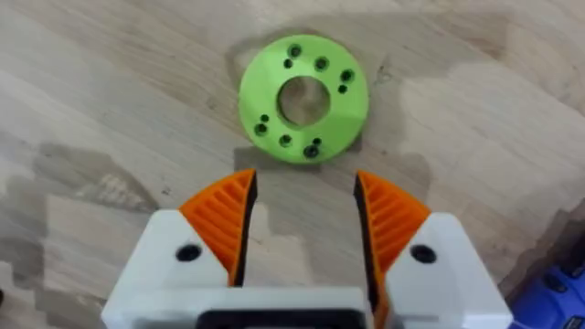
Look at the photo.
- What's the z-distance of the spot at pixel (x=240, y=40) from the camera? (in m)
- Looks like 0.232m.
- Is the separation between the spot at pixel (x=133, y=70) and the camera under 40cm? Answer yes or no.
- Yes
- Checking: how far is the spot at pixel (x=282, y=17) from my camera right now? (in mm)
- The depth is 226mm.
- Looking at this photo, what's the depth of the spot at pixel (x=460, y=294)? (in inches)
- Roughly 3.9in from the viewpoint.
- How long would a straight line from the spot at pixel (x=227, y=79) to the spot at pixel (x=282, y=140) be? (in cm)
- Straight line: 6.0cm.
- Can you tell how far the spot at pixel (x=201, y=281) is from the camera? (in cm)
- Estimated at 10.4cm.
